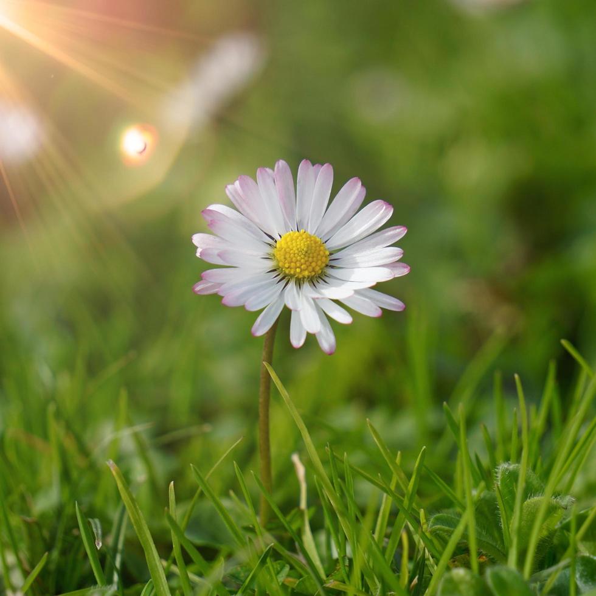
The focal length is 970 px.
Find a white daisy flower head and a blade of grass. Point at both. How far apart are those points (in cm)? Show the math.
White daisy flower head: at (300, 250), depth ≈ 10.6 cm
Blade of grass: at (520, 478), depth ≈ 9.8 cm
Offset across the image ≈ 3.2 cm
Depth offset = 10.6 - 9.8 = 0.8 cm
Straight-line distance = √(offset across the image² + depth offset²) = √(3.2² + 0.8²) = 3.3 cm
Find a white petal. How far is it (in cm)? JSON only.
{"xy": [368, 258], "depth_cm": 10.6}
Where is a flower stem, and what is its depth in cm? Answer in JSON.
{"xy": [266, 421], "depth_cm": 11.0}
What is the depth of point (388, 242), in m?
0.11
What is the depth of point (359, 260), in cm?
10.7
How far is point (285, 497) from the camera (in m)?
0.14
